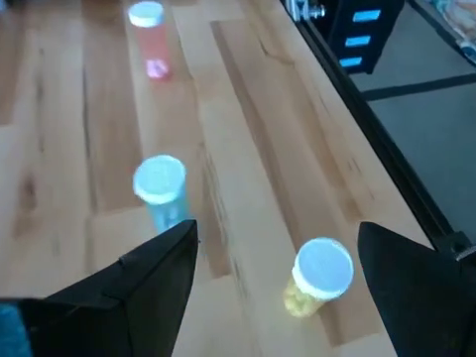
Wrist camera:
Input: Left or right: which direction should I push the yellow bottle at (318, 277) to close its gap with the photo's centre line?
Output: left
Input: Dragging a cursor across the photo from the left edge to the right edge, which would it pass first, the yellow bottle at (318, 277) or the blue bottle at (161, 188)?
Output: the blue bottle
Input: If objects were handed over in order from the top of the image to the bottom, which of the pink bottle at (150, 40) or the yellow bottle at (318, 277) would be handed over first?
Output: the pink bottle
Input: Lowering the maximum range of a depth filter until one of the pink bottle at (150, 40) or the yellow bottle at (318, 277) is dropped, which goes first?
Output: the pink bottle
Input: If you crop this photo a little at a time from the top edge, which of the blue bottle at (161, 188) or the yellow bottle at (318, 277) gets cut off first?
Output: the blue bottle
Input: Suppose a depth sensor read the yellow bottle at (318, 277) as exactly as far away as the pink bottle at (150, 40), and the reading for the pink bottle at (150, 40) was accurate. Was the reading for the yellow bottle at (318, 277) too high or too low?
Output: too high
